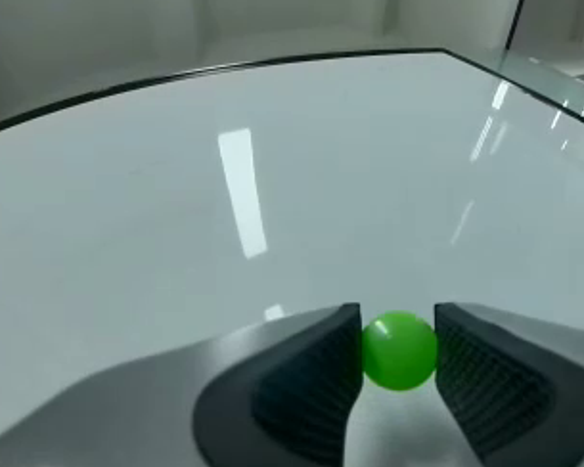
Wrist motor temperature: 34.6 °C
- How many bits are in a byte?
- Eight bits
- At what distance from the camera does the point at (378, 184) appear, in m?
- Approximately 0.204 m.
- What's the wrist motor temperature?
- The wrist motor is at 34.6 °C.
- Estimate depth: the point seen at (401, 353). Answer in m.
- It's roughly 0.095 m from the lens.
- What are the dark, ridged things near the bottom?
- Gripper fingers
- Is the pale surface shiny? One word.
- Yes
- What's the distance from my viewpoint to the point at (401, 8), in m?
- About 1.940 m from the camera.
- If I'm looking through this camera, how far away is the point at (378, 138), in m?
- It's 0.244 m away.
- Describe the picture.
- A dark two-fingered gripper holds a shiny green ball-like object over a glossy pale surface with a dark edge.
